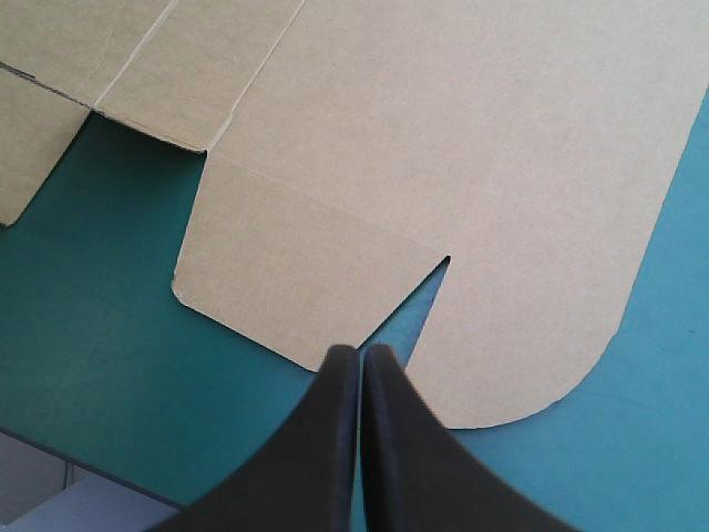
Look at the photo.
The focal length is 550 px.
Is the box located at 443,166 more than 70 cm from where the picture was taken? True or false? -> false
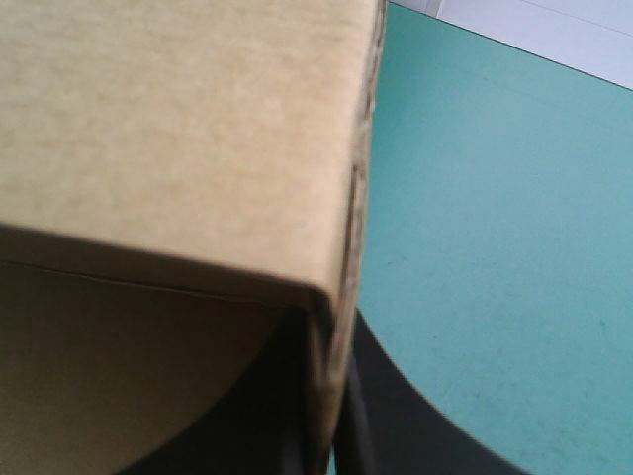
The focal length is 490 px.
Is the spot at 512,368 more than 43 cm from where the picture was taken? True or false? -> false
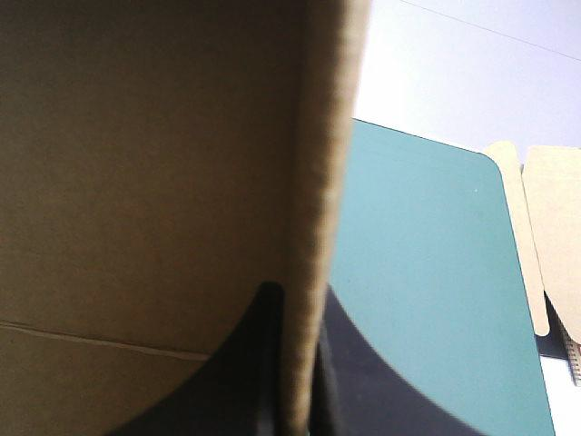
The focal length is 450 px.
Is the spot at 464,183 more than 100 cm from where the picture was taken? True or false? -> false
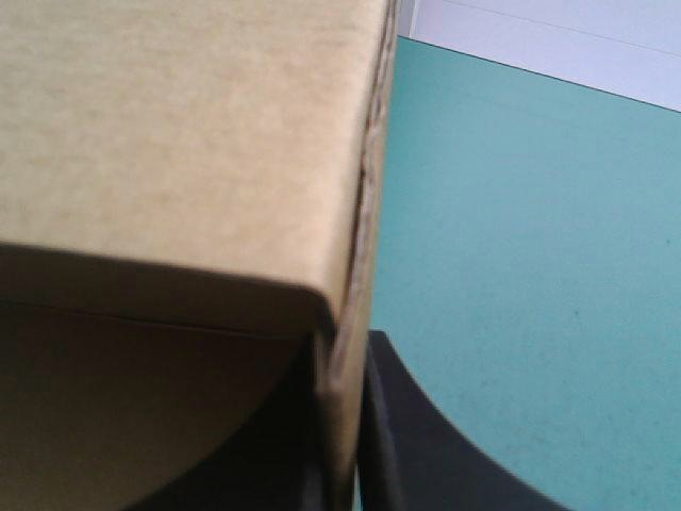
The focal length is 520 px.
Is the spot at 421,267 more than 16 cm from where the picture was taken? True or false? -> true
